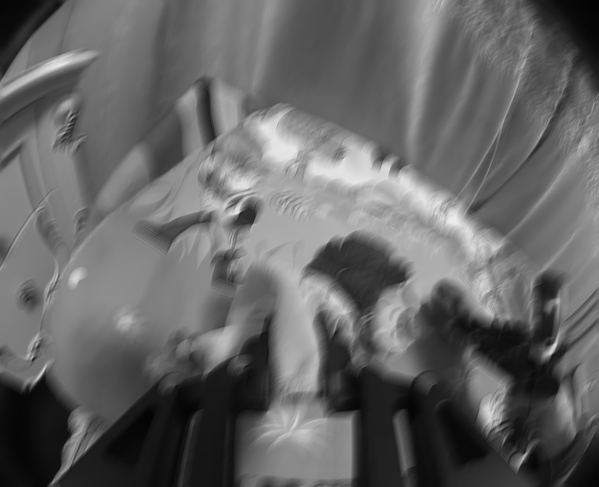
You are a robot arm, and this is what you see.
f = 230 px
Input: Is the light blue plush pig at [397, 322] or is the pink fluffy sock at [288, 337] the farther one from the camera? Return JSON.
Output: {"answer": "light blue plush pig"}
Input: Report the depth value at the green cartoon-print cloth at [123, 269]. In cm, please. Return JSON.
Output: {"answer_cm": 14.5}
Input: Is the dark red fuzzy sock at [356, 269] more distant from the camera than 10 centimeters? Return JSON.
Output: {"answer": true}
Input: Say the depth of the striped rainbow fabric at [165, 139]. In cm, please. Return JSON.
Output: {"answer_cm": 18.8}
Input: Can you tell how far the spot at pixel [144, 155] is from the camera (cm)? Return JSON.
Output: {"answer_cm": 17.0}
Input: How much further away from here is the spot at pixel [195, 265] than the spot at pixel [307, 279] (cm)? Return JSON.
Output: {"answer_cm": 8.6}
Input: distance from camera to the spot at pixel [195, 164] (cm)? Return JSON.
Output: {"answer_cm": 24.9}
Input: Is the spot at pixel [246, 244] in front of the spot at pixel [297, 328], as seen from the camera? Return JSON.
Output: {"answer": false}
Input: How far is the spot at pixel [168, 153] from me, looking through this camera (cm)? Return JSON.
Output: {"answer_cm": 20.0}
